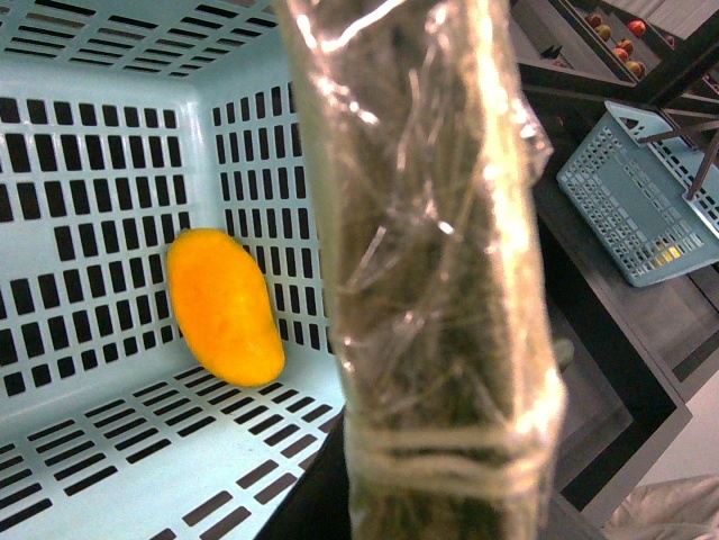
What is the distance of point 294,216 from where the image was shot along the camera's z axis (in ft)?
0.977

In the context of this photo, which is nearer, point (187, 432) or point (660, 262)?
point (187, 432)

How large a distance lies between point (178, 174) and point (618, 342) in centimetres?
72.1

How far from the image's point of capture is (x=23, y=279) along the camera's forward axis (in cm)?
27.9

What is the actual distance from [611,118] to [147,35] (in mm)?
947

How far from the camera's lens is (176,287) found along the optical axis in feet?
0.989

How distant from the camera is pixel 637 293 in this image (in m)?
0.921

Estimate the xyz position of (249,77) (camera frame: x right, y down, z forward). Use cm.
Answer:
(-7.0, -12.8, 28.8)

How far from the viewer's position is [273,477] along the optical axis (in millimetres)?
243

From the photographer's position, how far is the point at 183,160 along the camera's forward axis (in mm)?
325

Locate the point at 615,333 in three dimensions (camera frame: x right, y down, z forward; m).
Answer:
(0.429, 0.096, 0.745)

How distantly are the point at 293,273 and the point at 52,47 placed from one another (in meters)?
0.187

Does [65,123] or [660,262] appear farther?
[660,262]

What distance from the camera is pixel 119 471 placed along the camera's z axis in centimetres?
23.2

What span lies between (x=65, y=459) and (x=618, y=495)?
581 mm

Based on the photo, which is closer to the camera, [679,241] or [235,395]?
[235,395]

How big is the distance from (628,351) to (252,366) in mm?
673

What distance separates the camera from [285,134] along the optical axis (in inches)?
11.19

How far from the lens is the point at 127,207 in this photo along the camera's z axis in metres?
0.299

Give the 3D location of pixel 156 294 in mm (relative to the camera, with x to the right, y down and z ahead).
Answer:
(-150, 14, 331)

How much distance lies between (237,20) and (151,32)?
2.00 inches
